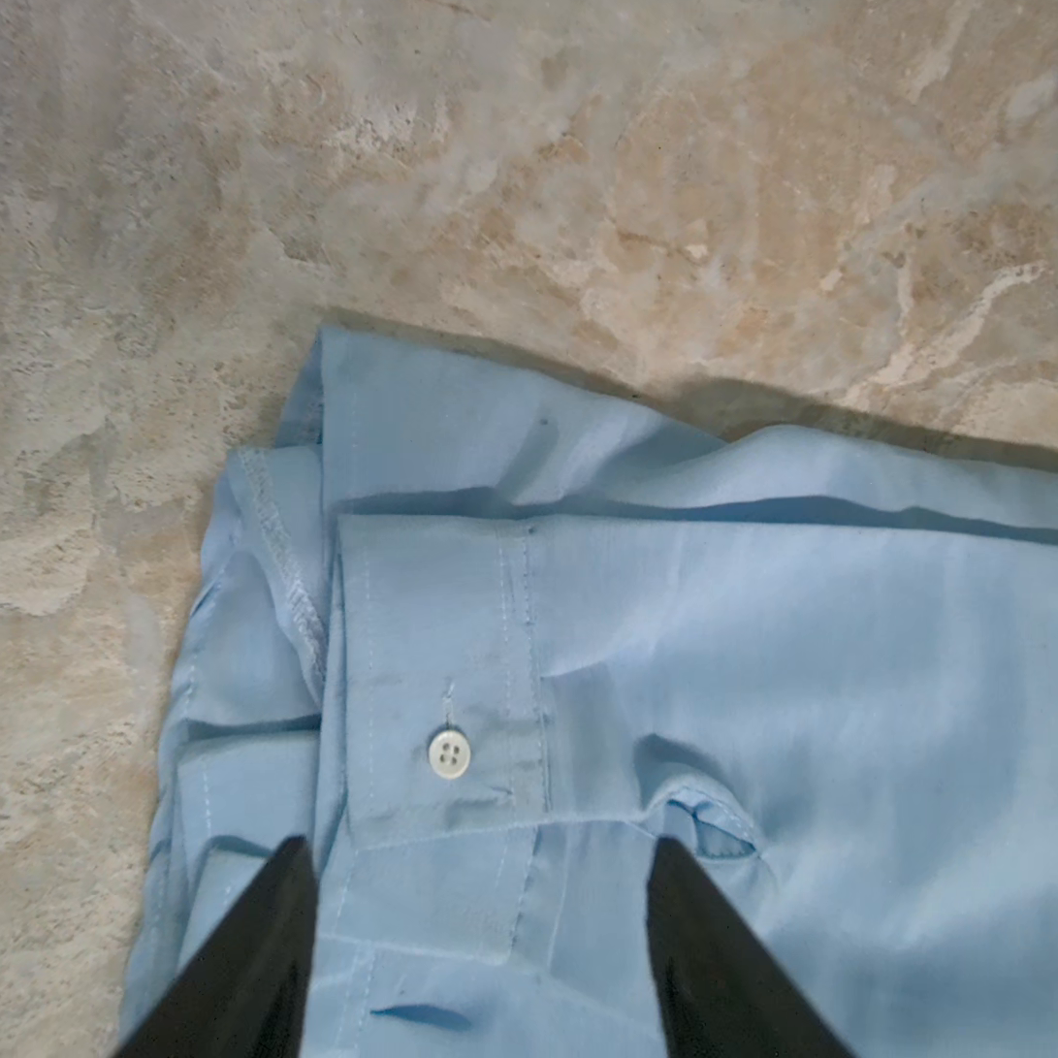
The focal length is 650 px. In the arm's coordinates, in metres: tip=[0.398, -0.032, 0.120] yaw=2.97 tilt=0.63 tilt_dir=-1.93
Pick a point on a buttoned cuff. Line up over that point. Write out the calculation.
Buttoned cuff: at (447, 681)
Going straight down, the gripper lands at: (432, 751)
Gap right in the picture ≈ 0.003 m
Gap up in the picture ≈ 0.016 m
Picture right, in the arm's axes = (cos(yaw), sin(yaw)) = (cos(2.97), sin(2.97)) = (-0.985, 0.171)
Picture up, in the arm's axes = (-sin(yaw), cos(yaw)) = (-0.171, -0.985)
Move = gap right * picture right + gap up * picture up = 0.003 * (-0.985, 0.171) + 0.016 * (-0.171, -0.985) = (-0.006, -0.015) m
Goal = tip + move = (0.398, -0.032) + (-0.006, -0.015) = (0.392, -0.047) m
Length of the move = sqrt((-0.006)^2 + (-0.015)^2) = 0.016 m
Lined up before the move (within 0.02 m)? 0.016 < 0.02, so yes
